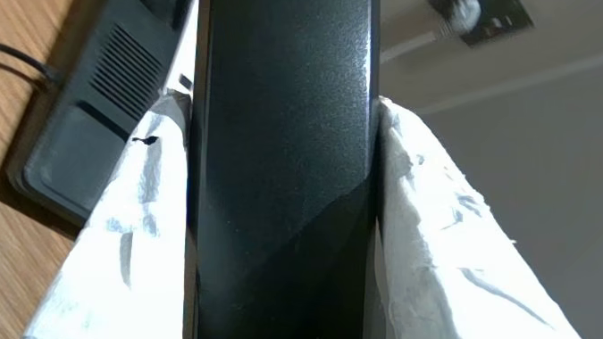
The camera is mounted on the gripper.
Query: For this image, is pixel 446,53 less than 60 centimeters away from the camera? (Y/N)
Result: N
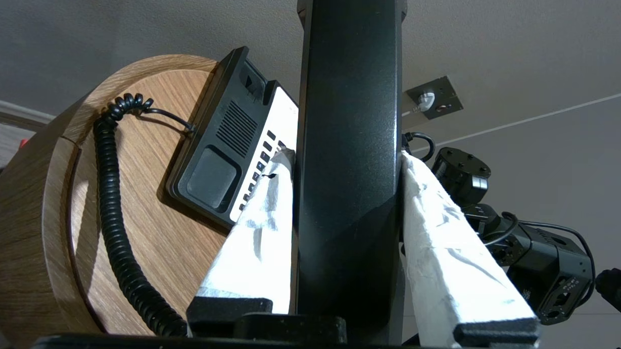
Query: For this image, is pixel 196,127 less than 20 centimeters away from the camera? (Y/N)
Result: N
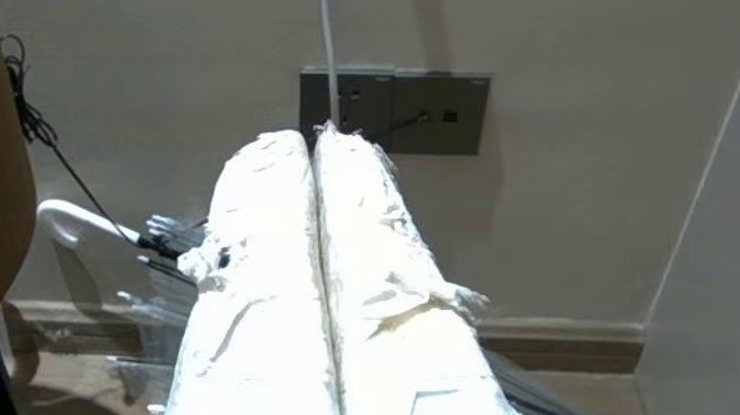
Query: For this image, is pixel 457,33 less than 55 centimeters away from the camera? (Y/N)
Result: N
